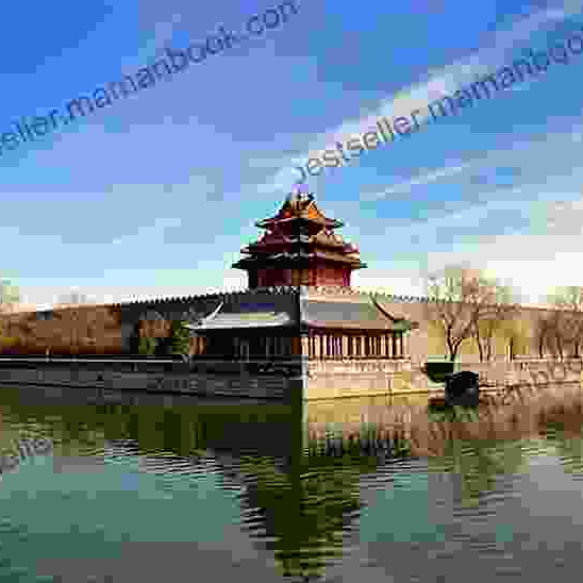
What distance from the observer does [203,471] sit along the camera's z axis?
647 inches

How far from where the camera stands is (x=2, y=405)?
33541 millimetres

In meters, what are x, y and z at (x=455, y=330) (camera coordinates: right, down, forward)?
(12.03, 2.85, 51.90)

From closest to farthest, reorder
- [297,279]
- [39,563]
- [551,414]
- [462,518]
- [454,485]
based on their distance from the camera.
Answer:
[39,563]
[462,518]
[454,485]
[551,414]
[297,279]

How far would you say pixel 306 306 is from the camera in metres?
42.1

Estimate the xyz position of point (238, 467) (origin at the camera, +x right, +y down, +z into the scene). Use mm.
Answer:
(-1256, 4202, 16938)

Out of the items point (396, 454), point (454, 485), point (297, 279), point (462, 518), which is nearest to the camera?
point (462, 518)

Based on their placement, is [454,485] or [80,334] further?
[80,334]

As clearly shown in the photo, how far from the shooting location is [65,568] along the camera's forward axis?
379 inches

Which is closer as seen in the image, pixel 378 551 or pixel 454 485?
pixel 378 551

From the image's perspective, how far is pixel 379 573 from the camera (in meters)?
9.29

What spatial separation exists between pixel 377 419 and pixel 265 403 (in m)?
7.61

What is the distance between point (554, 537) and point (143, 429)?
16.4m

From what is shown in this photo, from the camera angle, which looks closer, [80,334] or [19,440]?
[19,440]

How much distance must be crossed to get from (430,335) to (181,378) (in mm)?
19717

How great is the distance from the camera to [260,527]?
11.7m

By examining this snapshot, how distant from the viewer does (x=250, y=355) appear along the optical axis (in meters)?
42.3

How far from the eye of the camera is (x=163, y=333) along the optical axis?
46.1m

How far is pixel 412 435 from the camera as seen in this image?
22534mm

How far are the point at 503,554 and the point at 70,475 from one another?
33.5ft

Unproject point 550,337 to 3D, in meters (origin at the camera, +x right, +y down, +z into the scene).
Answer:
(21.65, 3.87, 59.25)

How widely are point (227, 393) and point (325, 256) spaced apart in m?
16.4

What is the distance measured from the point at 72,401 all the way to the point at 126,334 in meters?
14.4
